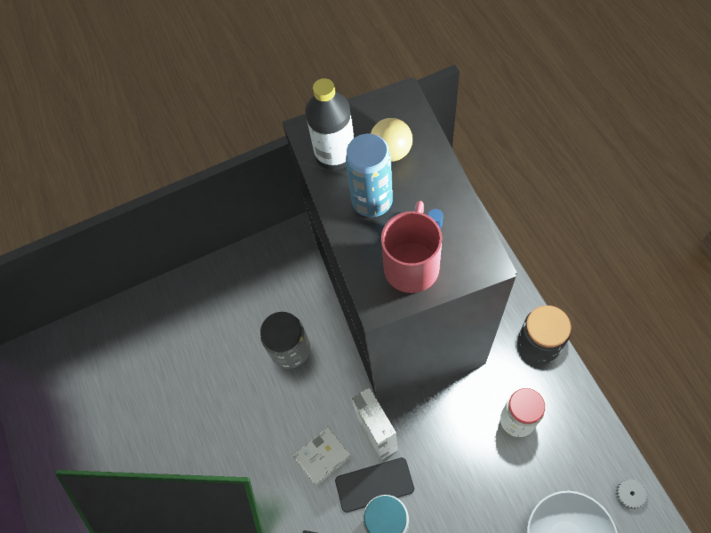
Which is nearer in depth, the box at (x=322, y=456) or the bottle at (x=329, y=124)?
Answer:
bottle
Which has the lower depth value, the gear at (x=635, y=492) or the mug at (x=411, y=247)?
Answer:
mug
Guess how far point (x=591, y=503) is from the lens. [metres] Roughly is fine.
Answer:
1.2
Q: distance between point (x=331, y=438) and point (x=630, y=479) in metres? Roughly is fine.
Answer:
0.6
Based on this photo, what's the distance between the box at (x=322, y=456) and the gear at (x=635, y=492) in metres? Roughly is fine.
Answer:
0.6
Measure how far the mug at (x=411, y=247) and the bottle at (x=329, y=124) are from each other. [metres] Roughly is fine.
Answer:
0.2
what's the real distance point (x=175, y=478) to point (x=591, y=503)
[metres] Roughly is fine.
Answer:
0.7
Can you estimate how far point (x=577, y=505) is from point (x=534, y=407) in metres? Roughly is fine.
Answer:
0.2
